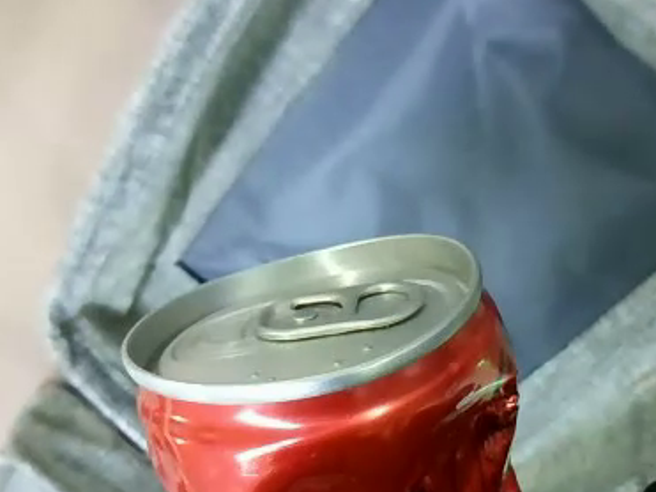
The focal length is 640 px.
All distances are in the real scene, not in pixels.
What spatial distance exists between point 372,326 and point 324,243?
163 mm

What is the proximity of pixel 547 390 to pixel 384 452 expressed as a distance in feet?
0.65

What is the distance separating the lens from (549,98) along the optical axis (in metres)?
0.23

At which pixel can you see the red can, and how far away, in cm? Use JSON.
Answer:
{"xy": [342, 473], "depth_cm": 9.8}

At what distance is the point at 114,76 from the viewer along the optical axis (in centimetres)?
28.2

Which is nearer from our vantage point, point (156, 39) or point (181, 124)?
point (181, 124)

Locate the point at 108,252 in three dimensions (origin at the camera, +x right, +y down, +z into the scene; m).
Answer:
(-0.088, 0.002, 0.250)

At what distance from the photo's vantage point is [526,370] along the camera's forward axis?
0.27m

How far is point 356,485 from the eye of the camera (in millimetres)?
98

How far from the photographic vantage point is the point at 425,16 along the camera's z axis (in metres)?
0.23

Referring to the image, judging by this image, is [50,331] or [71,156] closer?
[50,331]

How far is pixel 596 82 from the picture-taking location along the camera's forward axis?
21.7 centimetres

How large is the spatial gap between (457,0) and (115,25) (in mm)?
151

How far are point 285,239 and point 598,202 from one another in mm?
133

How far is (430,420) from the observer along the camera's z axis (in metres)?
0.10

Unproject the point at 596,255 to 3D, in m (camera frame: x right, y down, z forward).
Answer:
(0.107, 0.003, 0.243)

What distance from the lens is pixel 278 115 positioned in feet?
0.85

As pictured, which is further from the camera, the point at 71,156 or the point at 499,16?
the point at 71,156
